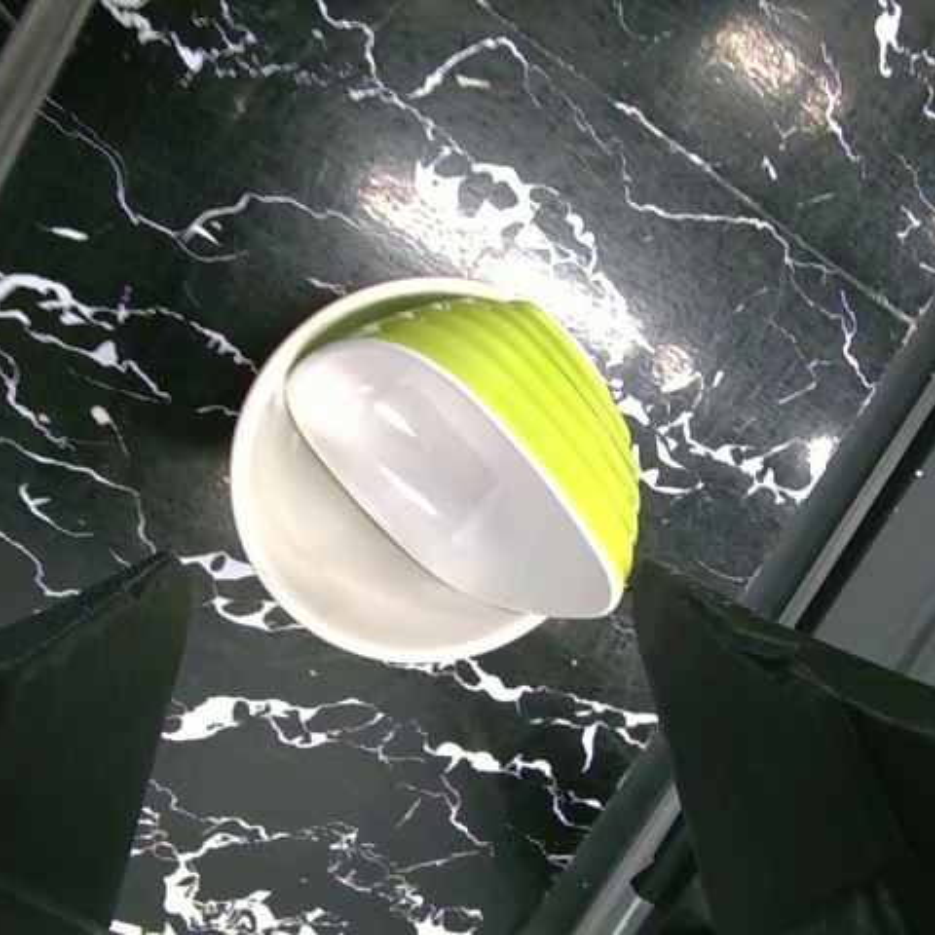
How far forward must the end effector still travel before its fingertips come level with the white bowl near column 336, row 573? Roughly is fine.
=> About 5 centimetres.
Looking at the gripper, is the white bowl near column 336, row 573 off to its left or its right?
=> Left.
